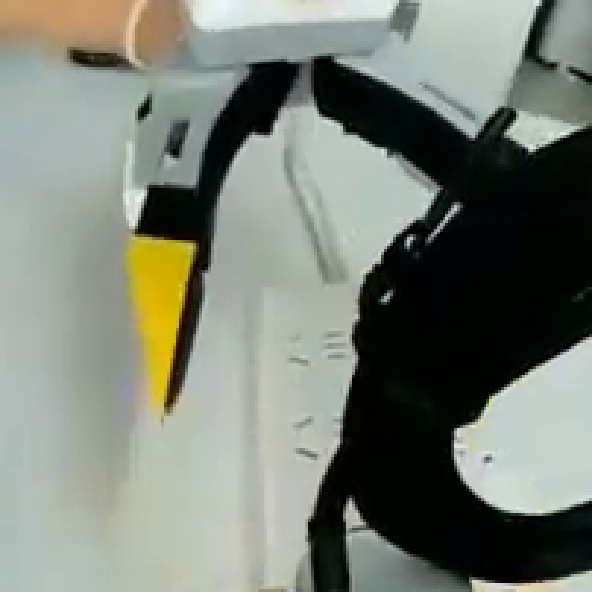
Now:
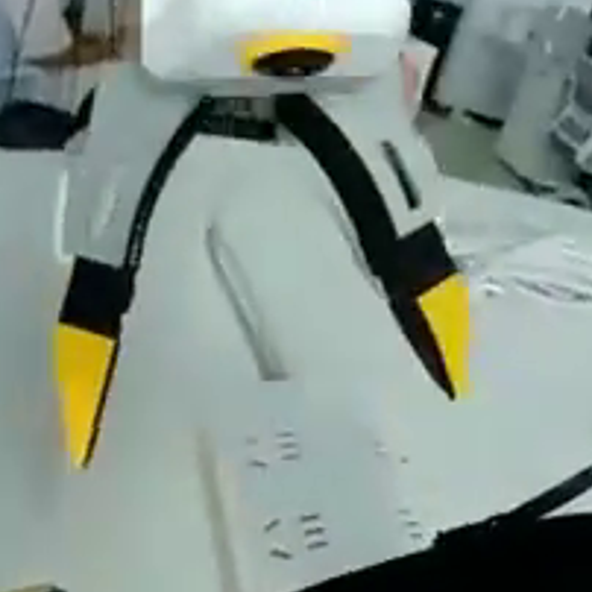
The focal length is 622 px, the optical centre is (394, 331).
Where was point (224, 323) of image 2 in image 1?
[288, 232]
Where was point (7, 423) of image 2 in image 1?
[51, 312]
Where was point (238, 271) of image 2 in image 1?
[311, 185]
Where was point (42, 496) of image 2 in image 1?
[74, 382]
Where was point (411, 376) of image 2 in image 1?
hidden
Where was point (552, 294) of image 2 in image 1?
out of view
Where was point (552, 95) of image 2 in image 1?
out of view
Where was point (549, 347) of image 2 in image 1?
out of view
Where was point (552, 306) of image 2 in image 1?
out of view
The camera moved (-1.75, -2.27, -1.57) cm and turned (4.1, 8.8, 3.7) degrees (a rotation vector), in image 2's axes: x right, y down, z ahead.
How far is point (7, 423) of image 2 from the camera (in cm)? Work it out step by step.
Same point in image 1: (51, 312)
Lens distortion: too large to triangulate
Estimated depth: about 24.7 cm
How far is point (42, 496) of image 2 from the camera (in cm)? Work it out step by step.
Same point in image 1: (74, 382)
Lens distortion: too large to triangulate
Estimated depth: about 22.5 cm
